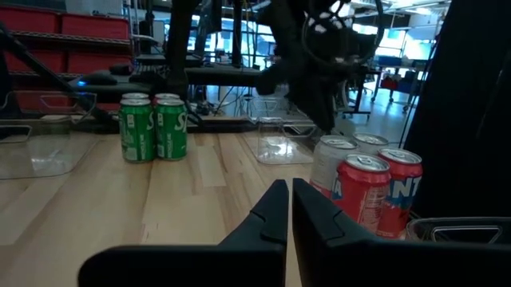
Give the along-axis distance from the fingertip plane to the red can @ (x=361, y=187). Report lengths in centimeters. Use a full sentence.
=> The approach depth from the fingertips to the red can @ (x=361, y=187) is about 17.3 cm.
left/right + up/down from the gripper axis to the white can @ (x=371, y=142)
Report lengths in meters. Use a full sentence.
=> To line the gripper up with the white can @ (x=371, y=142) in its own frame, it should move 0.164 m to the right and 0.080 m down.
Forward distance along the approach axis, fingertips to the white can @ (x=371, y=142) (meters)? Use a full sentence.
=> The along-axis distance from the fingertips to the white can @ (x=371, y=142) works out to 0.277 m.
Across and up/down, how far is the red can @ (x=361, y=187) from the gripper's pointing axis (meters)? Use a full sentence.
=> The in-plane displacement from the gripper axis to the red can @ (x=361, y=187) amounts to 0.111 m to the right and 0.099 m down.
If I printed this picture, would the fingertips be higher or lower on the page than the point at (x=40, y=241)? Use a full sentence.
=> In the picture, the fingertips appear higher than the point at (x=40, y=241).
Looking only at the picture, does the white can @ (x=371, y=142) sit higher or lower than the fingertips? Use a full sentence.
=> The white can @ (x=371, y=142) is higher in the picture.
